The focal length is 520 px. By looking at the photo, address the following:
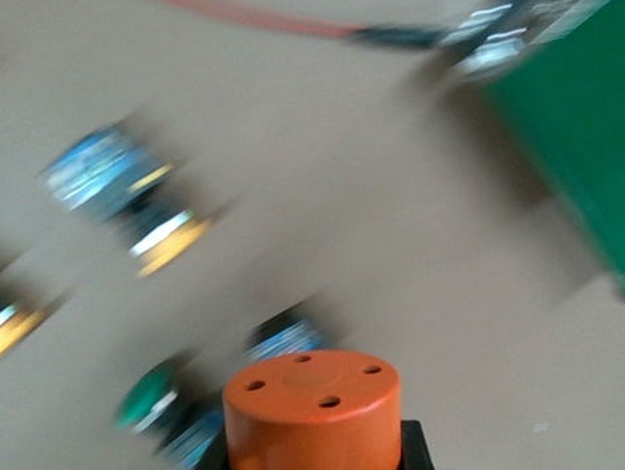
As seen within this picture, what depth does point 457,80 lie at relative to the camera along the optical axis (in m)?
0.30

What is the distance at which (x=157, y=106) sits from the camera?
0.30 m

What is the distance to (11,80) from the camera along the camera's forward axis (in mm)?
294

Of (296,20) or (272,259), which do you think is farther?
(272,259)

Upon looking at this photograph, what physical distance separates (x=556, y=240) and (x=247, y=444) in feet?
0.91

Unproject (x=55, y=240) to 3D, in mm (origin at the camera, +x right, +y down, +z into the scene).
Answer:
(-155, 4, 323)

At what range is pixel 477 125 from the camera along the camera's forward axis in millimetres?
305

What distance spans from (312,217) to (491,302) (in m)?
0.14

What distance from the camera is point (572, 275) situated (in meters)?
0.34

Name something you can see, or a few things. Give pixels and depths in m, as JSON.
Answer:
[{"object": "green button", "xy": [143, 400], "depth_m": 0.327}, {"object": "orange cylinder", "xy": [311, 440], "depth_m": 0.111}]

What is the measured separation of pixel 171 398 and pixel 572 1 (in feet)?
1.04

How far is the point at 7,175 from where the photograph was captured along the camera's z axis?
0.31m

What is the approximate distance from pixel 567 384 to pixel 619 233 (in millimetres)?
159

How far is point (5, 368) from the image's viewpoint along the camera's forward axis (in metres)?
0.35

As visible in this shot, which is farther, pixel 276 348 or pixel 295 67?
pixel 276 348

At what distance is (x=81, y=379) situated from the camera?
0.35m

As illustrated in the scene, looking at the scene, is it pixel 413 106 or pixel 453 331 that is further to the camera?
pixel 453 331

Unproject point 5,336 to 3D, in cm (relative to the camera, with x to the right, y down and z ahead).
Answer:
(-17.9, 6.0, 31.2)
